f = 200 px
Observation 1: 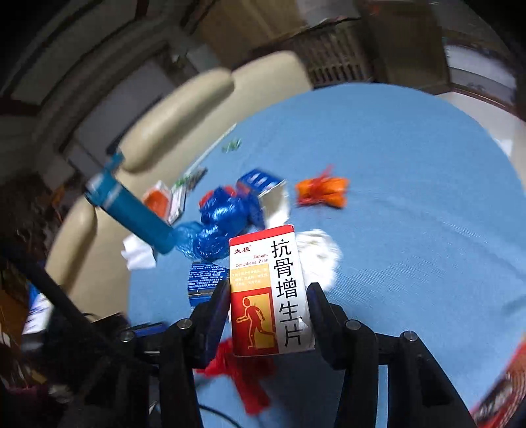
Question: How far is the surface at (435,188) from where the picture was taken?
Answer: 176 millimetres

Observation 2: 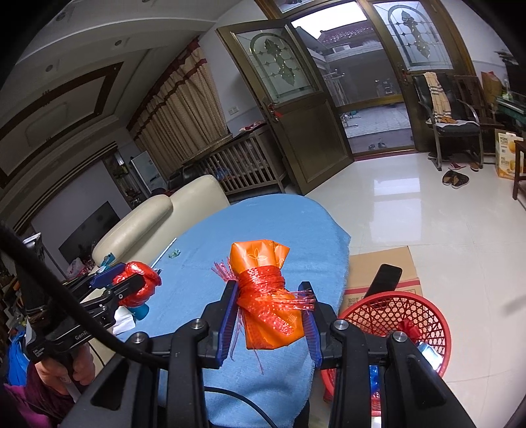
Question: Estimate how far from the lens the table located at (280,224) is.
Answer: 629 millimetres

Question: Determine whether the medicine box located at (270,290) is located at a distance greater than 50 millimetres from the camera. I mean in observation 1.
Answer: yes

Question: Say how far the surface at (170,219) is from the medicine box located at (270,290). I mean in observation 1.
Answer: 418 millimetres

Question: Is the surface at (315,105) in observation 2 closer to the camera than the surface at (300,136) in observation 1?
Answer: no

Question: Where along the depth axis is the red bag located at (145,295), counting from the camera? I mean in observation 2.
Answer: 220 millimetres

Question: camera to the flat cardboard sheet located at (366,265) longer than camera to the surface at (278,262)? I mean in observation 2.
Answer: yes

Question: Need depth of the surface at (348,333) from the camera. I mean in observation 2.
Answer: 69 millimetres

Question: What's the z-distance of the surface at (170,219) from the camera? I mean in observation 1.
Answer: 441 millimetres

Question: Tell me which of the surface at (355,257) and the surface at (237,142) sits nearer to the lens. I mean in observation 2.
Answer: the surface at (355,257)

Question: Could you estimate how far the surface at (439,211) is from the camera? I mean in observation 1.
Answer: 162 millimetres

